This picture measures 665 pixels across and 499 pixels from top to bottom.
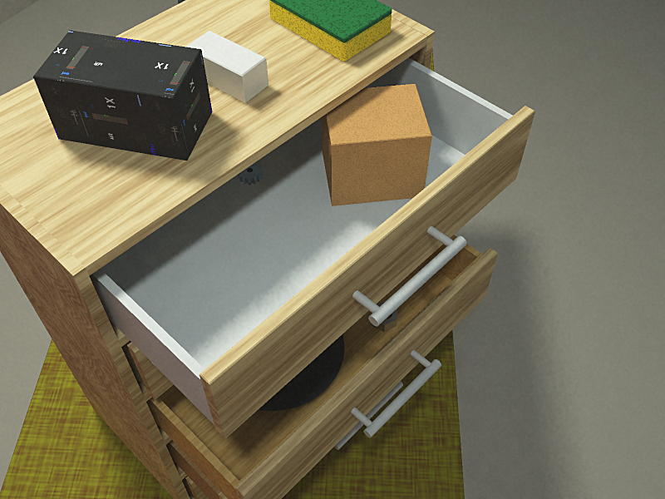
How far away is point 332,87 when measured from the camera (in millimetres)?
696

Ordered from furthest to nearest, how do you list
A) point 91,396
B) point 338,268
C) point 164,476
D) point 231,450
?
point 91,396 → point 164,476 → point 231,450 → point 338,268

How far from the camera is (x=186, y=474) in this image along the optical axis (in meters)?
0.91

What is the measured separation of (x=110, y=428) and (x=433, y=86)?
0.70 meters

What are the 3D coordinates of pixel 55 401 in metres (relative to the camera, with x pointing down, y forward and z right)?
(0.235, 1.102, -0.429)

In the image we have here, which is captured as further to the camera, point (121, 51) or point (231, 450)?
point (231, 450)

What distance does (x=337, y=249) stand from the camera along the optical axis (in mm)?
708

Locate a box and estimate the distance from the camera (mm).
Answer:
[376,145], 683 mm

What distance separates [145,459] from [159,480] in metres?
0.05

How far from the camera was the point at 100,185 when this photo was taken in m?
0.61

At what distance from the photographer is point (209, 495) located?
2.845ft

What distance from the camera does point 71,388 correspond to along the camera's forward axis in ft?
3.66

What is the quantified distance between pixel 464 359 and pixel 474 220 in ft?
1.91

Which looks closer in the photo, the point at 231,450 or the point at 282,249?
the point at 282,249

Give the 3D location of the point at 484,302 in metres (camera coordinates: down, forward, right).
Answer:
(0.175, 2.360, 0.503)

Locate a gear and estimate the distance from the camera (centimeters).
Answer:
(251, 174), 76.0 centimeters

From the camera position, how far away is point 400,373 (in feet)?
2.77

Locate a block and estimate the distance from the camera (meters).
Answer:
(232, 66), 0.663 meters

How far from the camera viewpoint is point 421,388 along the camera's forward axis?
3.655ft

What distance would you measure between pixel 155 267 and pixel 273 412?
24.7 centimetres
